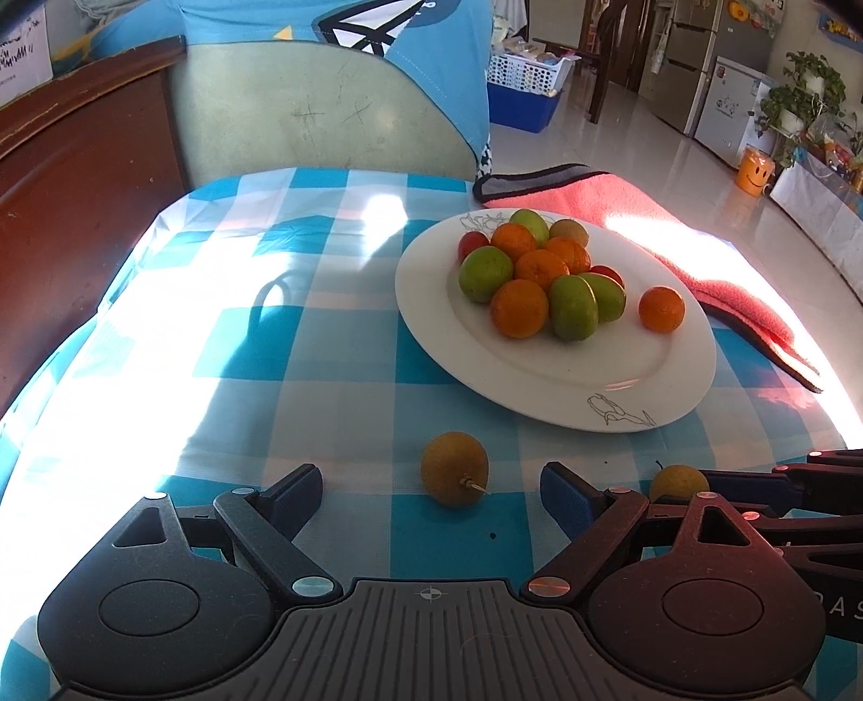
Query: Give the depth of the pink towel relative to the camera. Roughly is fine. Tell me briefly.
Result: I'd estimate 31 cm.
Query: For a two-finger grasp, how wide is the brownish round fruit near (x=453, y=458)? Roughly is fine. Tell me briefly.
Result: Looks like 3 cm.
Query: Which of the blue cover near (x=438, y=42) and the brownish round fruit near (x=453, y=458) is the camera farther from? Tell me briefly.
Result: That would be the blue cover.
